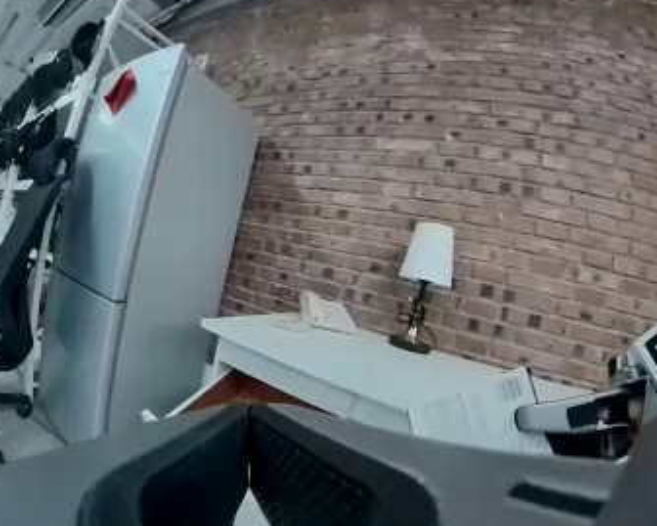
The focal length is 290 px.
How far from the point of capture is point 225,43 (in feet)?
4.75

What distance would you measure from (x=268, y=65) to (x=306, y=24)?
11.61 inches

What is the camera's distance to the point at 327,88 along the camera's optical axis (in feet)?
4.00

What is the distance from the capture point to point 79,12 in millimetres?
1355

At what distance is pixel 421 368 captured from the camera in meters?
0.71

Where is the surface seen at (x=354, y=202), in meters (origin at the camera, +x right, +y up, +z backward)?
(0.104, 0.229, -1.135)

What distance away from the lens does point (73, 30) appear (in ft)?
5.03

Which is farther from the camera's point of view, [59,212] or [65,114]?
[65,114]

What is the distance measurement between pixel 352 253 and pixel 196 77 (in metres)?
0.83

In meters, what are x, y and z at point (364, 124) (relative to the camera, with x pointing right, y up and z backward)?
(0.163, 0.552, -1.155)

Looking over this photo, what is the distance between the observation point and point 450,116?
105.9 cm

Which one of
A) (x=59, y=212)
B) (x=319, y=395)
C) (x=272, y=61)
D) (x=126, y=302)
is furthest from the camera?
(x=272, y=61)

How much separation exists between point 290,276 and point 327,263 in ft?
0.53

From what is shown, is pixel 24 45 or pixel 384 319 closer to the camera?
pixel 384 319

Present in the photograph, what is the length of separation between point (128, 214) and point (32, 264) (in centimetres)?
49.1

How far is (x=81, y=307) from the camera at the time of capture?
72.6cm

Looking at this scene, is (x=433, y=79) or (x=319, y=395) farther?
(x=433, y=79)

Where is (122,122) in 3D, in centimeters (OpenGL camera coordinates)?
(-65.1, 48.2, -75.5)

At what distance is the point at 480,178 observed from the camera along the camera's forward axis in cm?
101.3

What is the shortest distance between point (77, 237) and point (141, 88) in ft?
1.86

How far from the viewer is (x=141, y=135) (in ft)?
2.35

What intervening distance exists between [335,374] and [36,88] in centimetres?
216.8

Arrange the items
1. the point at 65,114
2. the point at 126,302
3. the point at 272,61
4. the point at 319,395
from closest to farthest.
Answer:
the point at 319,395 → the point at 126,302 → the point at 65,114 → the point at 272,61
